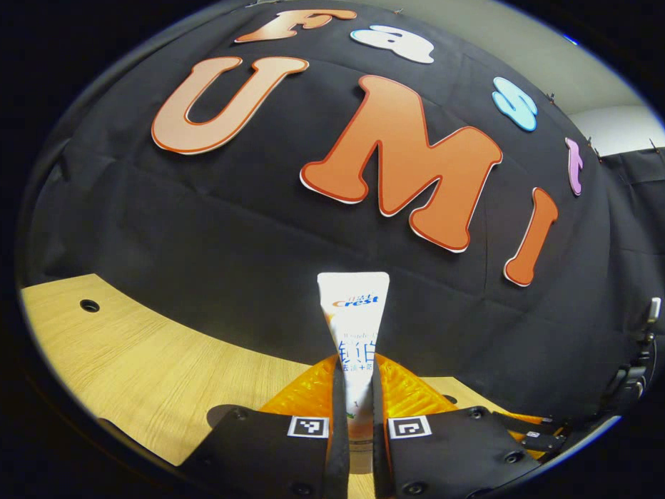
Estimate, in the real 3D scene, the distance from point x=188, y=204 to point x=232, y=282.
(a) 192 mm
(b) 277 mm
(a)

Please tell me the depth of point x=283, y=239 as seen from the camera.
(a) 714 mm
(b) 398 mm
(b)

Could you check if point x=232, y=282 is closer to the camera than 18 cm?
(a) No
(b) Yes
(a)

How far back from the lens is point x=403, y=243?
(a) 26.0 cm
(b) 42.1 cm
(b)

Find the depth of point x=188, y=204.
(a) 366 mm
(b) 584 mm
(a)

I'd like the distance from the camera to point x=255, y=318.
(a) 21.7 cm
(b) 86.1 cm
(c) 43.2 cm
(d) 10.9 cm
(c)

